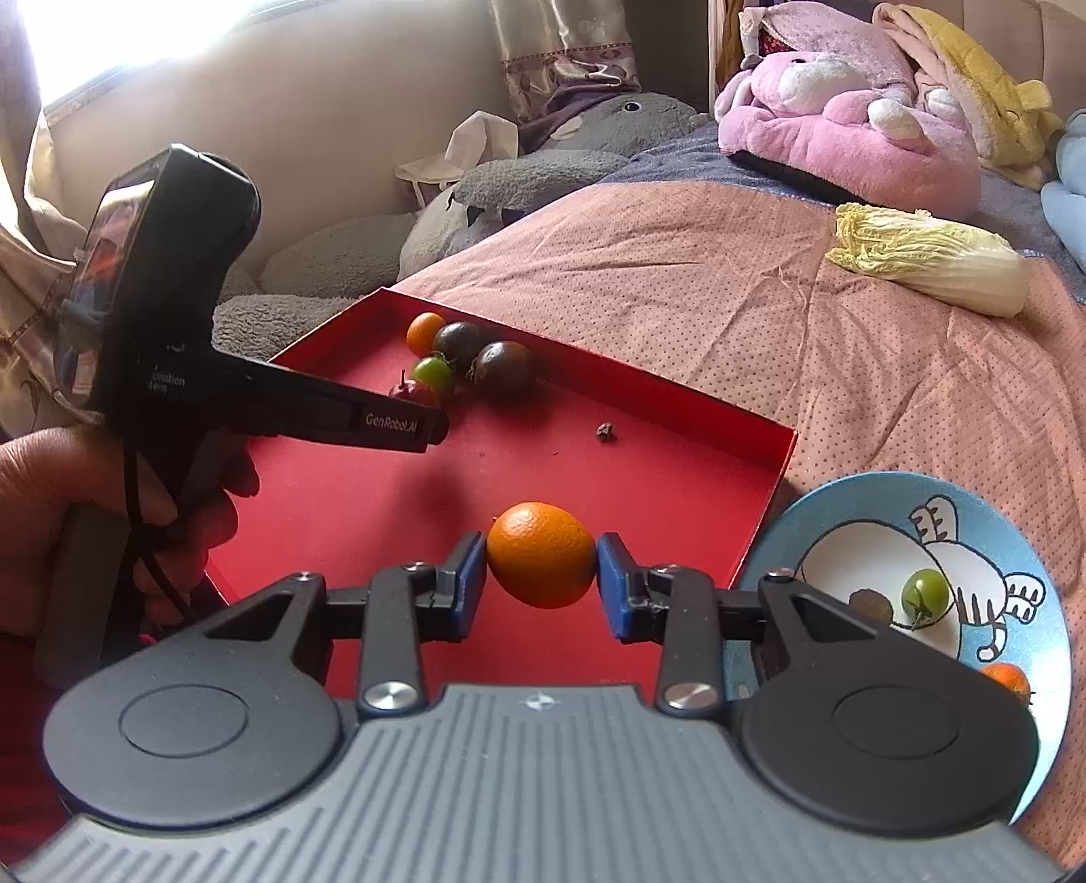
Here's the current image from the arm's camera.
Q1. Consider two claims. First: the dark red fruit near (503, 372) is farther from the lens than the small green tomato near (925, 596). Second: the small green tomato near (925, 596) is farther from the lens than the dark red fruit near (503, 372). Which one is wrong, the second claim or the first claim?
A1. the second claim

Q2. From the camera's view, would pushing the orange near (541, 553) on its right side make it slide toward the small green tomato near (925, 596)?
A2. no

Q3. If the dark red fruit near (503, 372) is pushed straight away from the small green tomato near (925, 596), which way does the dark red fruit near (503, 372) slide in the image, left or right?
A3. left

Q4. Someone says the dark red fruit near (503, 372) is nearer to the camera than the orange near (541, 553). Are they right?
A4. no

